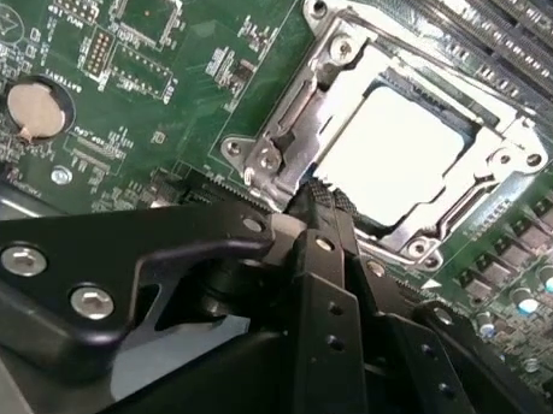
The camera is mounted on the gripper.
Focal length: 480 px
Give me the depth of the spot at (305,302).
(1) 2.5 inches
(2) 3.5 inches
2
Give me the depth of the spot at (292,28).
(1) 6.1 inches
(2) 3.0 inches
1
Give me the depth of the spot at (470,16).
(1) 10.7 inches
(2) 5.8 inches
2
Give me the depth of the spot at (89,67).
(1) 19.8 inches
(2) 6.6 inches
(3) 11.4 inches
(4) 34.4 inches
2
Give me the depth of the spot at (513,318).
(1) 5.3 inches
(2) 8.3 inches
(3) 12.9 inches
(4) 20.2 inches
2
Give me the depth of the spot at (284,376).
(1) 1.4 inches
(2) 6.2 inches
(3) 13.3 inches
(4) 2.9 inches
4
